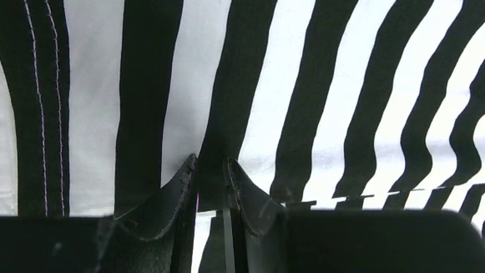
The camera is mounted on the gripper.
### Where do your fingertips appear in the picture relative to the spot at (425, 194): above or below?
above

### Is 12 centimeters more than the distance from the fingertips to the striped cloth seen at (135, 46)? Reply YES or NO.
YES

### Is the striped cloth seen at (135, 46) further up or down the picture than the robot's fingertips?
up

